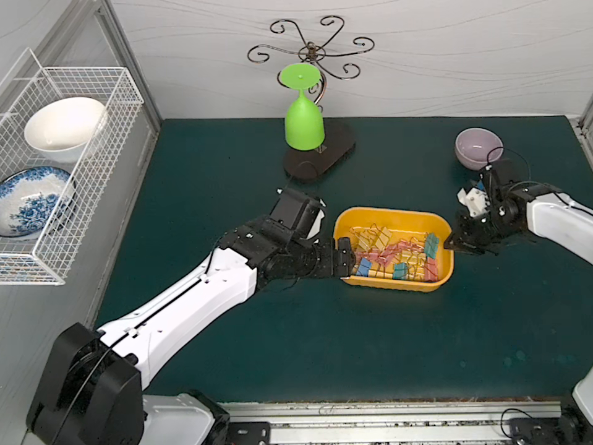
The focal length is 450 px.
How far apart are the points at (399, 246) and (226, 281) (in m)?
0.499
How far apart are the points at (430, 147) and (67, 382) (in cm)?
92.6
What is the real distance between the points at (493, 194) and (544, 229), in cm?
14.1
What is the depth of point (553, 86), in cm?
119.0
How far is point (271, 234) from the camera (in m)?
0.650
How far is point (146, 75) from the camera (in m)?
1.137
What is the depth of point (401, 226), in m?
1.004
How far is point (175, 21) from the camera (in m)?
1.018
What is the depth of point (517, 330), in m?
0.886
